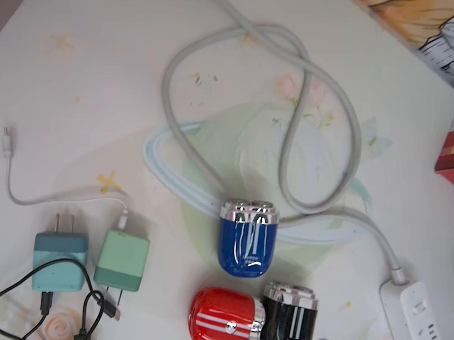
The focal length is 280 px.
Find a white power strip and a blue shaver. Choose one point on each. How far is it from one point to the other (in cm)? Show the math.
White power strip: pixel (407, 307), depth ≈ 30.8 cm
Blue shaver: pixel (250, 220), depth ≈ 25.7 cm
Offset in the image plane ≈ 20.8 cm
Depth offset = 30.8 − 25.7 = 5.1 cm
Straight-line distance = √(offset in the image plane² + depth offset²) = √(20.8² + 5.1²) = 21.4 cm
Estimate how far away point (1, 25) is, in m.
0.26
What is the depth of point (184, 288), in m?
0.28
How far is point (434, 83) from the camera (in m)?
0.37
